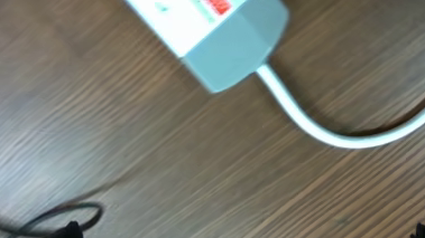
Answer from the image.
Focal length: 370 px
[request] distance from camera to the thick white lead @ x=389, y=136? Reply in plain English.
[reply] From the viewpoint of this photo, the thick white lead @ x=389, y=136 is 23.8 centimetres away.
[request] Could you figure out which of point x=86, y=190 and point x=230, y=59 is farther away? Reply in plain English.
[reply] Given point x=86, y=190 and point x=230, y=59, the farther one from the lens is point x=86, y=190.
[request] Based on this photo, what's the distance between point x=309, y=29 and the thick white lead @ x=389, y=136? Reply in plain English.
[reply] The direct distance between point x=309, y=29 and the thick white lead @ x=389, y=136 works out to 9.3 centimetres.
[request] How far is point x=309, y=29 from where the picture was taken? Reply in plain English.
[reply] The distance between the lens and point x=309, y=29 is 22.6 centimetres.
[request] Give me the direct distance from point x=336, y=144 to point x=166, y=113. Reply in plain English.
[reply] Point x=336, y=144 and point x=166, y=113 sit about 11.6 centimetres from each other.
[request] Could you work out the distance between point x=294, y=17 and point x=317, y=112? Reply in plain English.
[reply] Point x=294, y=17 and point x=317, y=112 sit about 6.5 centimetres from each other.
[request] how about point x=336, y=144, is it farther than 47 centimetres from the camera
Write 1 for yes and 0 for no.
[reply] 0
